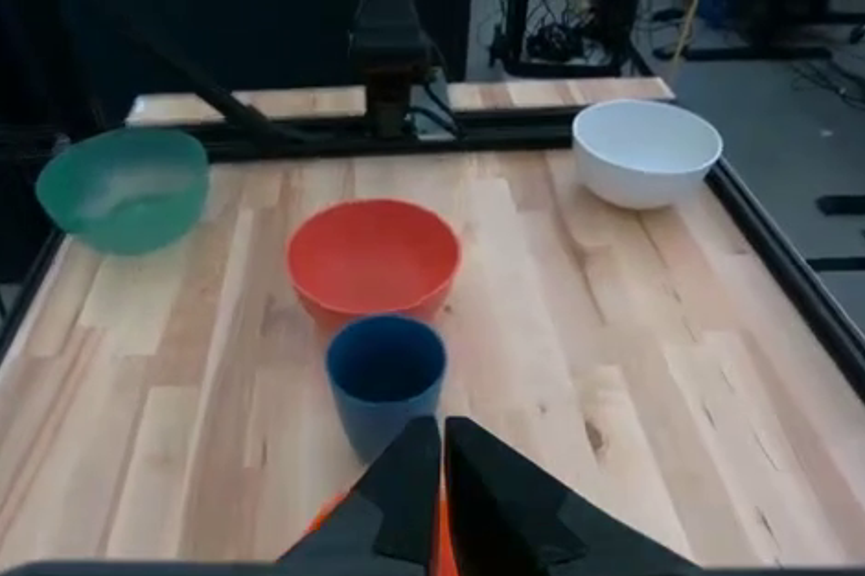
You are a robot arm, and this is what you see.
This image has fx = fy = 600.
the green bowl width across - 17 centimetres
